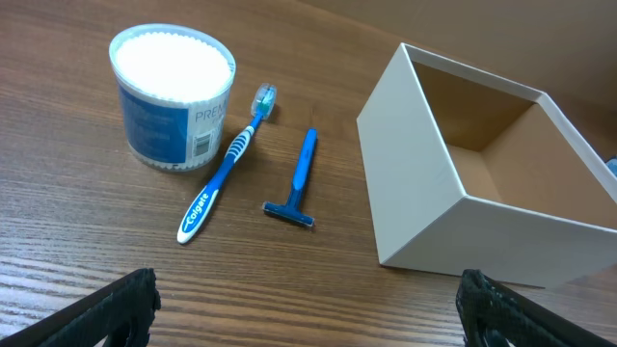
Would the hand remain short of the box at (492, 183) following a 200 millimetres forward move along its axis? yes
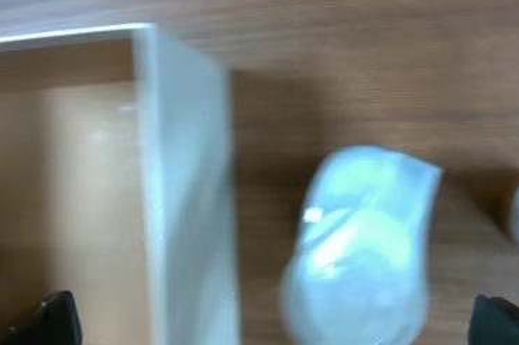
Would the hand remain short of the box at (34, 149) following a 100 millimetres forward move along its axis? yes
